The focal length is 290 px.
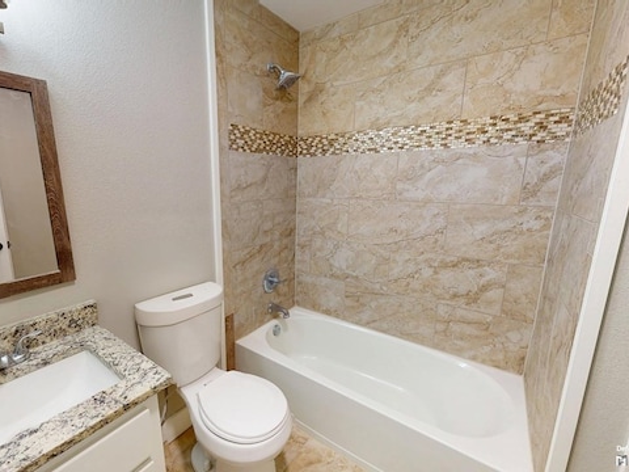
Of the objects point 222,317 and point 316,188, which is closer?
point 222,317

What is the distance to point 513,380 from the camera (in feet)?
5.53

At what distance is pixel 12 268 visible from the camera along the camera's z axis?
836 millimetres

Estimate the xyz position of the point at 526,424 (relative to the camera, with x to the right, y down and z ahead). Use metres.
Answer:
(0.89, 0.82, 1.42)

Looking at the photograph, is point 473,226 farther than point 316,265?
No

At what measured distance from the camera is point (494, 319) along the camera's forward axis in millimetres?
1726

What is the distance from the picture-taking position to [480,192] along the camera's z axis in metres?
1.65

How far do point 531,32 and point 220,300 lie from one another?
1882 mm

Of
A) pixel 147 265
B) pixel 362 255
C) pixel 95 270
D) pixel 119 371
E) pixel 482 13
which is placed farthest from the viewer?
pixel 362 255

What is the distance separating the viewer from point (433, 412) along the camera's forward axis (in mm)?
1787

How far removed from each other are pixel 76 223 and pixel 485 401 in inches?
82.2

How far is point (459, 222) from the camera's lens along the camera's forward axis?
1712mm

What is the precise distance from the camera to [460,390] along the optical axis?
1779mm

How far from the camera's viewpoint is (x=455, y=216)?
1714 millimetres

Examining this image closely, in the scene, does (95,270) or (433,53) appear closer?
(95,270)

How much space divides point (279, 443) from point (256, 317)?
2.89ft

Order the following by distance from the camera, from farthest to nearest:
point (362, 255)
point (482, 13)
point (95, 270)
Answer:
1. point (362, 255)
2. point (482, 13)
3. point (95, 270)

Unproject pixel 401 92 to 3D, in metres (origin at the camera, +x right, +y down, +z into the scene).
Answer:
(0.47, -0.81, 1.73)

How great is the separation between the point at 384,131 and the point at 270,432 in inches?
64.5

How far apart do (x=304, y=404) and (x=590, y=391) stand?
1.17 meters

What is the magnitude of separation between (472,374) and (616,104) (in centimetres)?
139

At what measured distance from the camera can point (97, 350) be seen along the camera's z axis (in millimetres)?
919

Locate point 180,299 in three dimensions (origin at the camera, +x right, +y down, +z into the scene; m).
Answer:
(-0.66, 0.31, 1.32)
